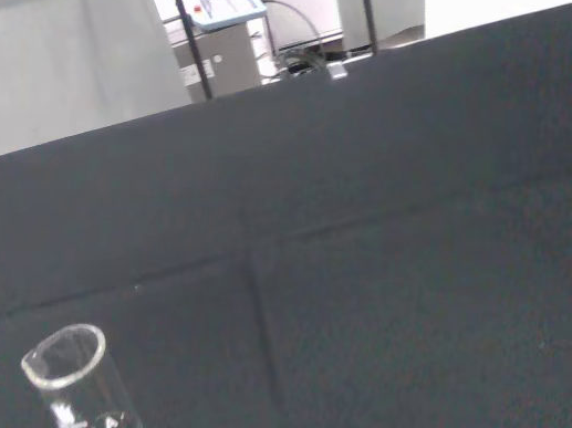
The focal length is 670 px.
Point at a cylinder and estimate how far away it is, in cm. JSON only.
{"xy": [64, 357], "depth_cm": 24.0}
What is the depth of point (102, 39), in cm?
189.2
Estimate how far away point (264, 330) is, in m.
0.50
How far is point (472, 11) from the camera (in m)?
1.32
